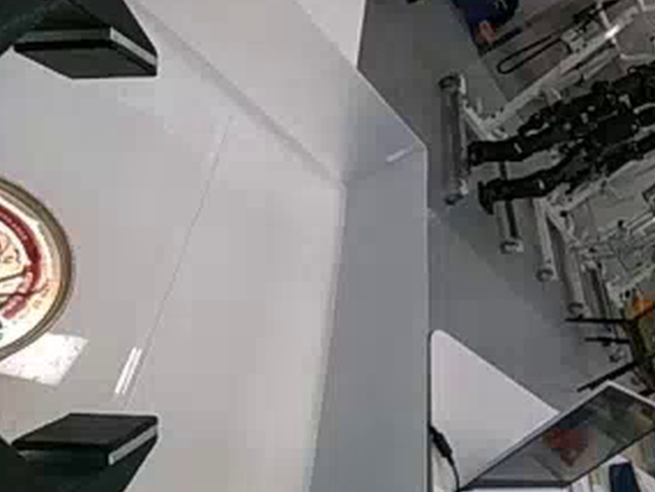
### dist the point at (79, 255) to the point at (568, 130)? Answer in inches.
111.4

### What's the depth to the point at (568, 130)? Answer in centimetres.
260.7

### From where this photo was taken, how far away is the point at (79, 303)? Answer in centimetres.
25.2

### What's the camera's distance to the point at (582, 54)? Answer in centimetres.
285.4

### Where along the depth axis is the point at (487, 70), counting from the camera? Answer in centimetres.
426.0

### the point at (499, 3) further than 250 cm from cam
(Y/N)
Y

